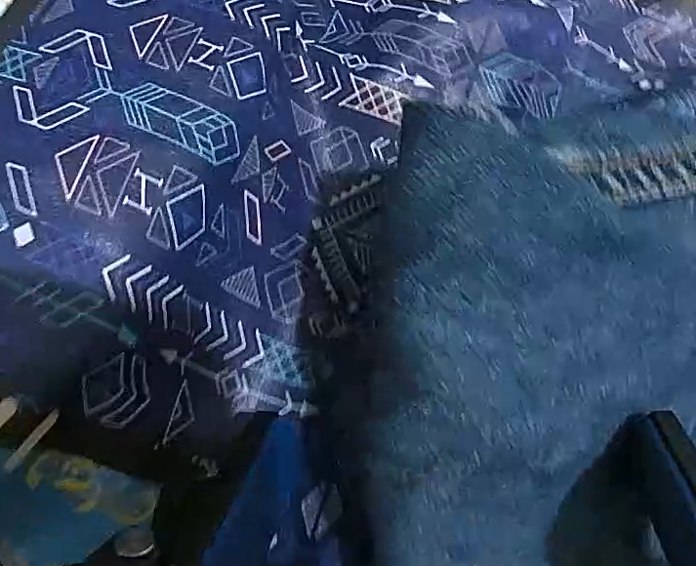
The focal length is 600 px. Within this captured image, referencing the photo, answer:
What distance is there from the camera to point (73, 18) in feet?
0.36

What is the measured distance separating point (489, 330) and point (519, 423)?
1.5 cm

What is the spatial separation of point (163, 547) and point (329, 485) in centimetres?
4.0

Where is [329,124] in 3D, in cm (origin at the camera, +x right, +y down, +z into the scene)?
(-0.5, -3.7, 13.7)

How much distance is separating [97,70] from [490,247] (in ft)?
0.28

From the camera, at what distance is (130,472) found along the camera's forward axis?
4.27 inches

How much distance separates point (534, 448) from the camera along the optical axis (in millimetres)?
87

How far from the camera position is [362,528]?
0.09 metres

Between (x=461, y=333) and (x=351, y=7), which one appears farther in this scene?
(x=351, y=7)

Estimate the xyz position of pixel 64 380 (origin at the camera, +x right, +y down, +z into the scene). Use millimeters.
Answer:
(-50, 16, 95)

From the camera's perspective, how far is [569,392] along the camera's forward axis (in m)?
0.09

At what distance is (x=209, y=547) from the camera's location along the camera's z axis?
0.243 ft

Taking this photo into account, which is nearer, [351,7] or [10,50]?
[10,50]

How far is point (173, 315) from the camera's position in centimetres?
11.1

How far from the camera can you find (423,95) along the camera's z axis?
142 mm

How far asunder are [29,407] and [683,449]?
10.7cm

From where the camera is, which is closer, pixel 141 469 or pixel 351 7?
pixel 141 469

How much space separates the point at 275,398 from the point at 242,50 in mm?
76

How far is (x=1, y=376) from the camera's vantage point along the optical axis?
0.09 m

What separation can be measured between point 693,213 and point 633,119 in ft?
0.10

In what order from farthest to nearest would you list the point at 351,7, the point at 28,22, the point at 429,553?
the point at 351,7, the point at 28,22, the point at 429,553

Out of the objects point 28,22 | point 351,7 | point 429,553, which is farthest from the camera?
point 351,7

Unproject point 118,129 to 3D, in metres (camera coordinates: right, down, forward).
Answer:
(-0.045, -0.029, 0.108)
